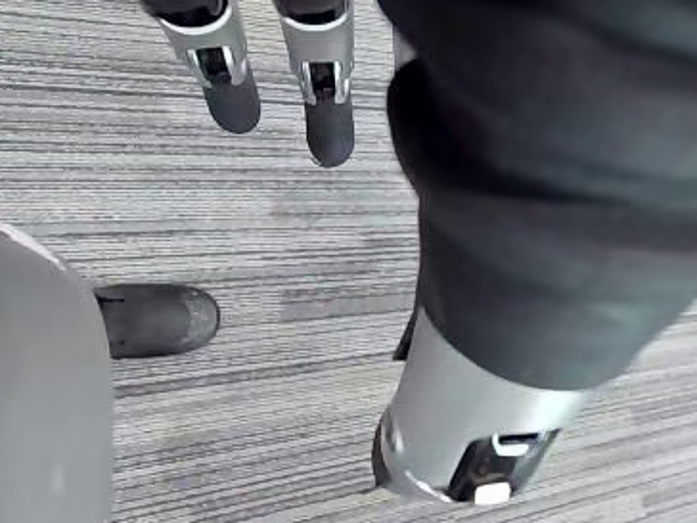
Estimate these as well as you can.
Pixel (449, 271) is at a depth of 88 millimeters.
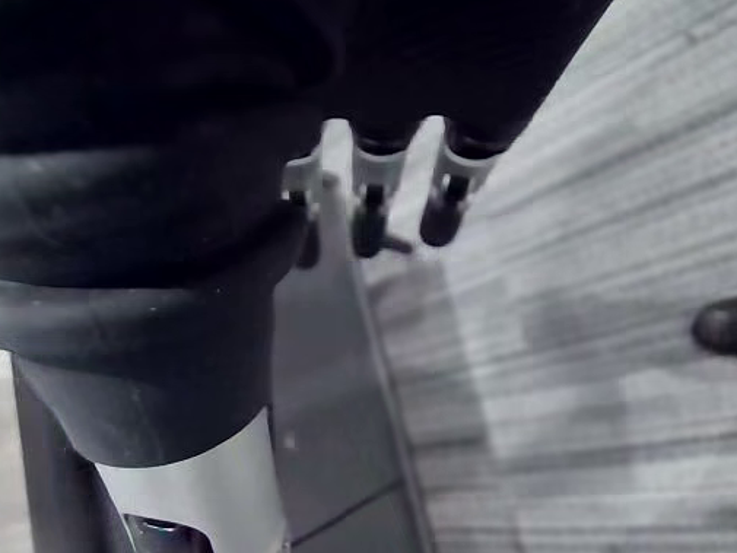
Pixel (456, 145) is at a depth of 144 millimeters.
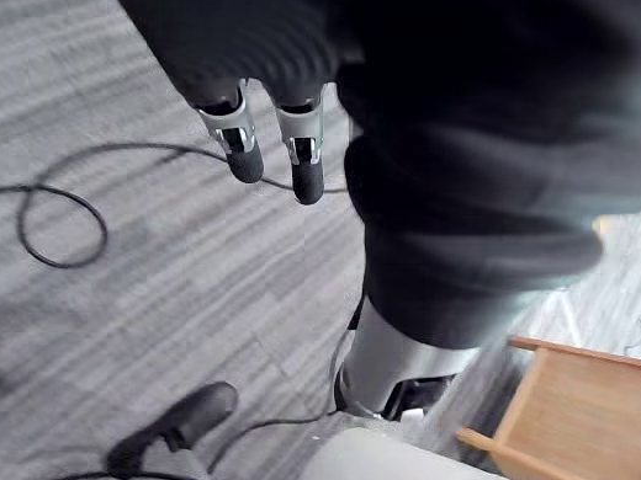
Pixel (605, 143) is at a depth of 55 millimeters.
